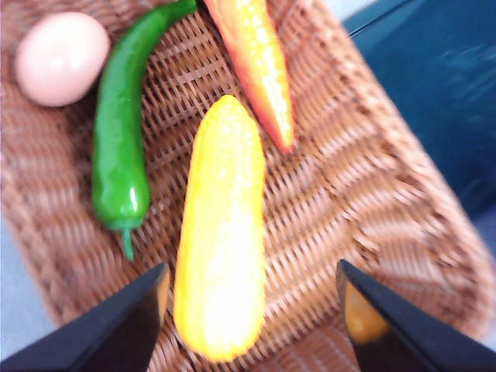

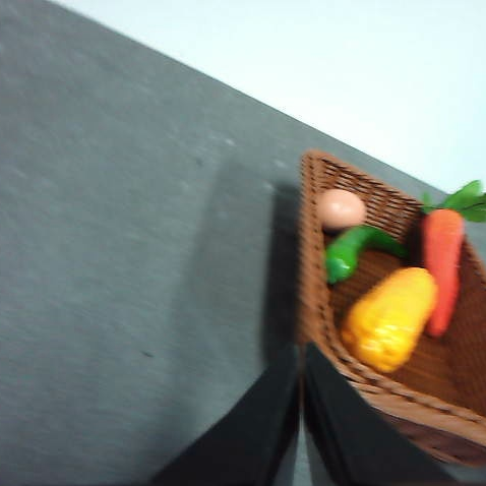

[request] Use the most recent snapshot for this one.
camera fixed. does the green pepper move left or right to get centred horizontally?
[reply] Left
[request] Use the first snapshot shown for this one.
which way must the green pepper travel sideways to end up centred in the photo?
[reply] Right
